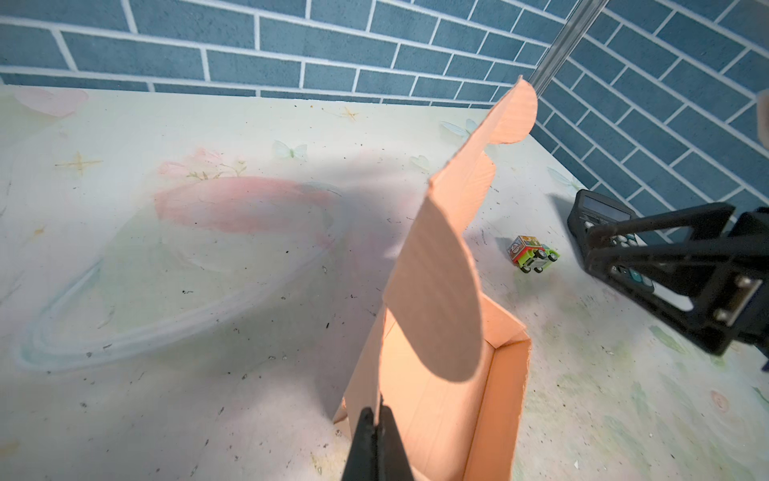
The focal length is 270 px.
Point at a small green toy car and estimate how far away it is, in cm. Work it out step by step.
Location: (530, 253)
Opposite edges: (512, 243), (547, 266)
Size in the image = √((547 - 512)² + (266 - 243)²) = 42 px
Real size ≈ 5.4 cm
Depth = focal length · real size / size in the image = 270 · 5.4 / 42 = 34.7 cm
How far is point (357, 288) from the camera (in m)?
0.265
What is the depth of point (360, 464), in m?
0.066
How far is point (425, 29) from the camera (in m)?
0.440
